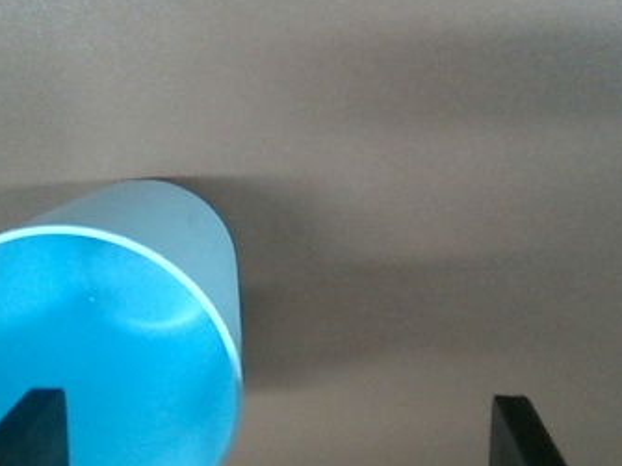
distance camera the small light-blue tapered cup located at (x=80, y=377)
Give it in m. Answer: 0.221 m.
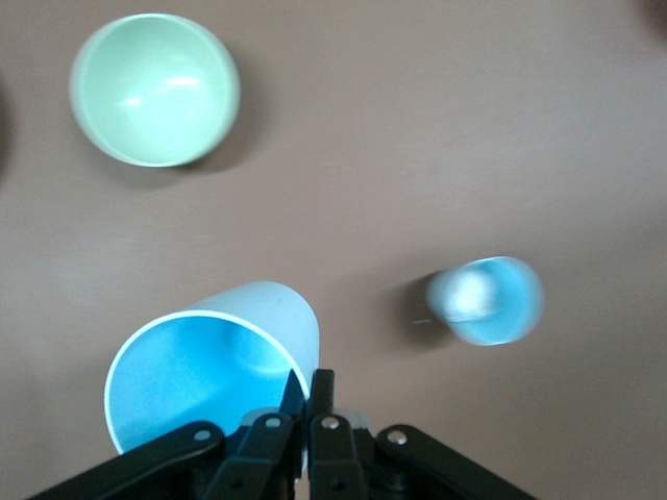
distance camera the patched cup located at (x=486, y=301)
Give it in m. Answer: 0.412 m.
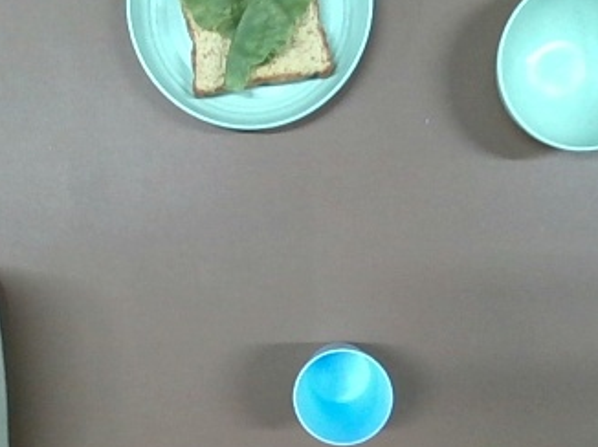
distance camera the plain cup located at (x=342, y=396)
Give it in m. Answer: 0.609 m.
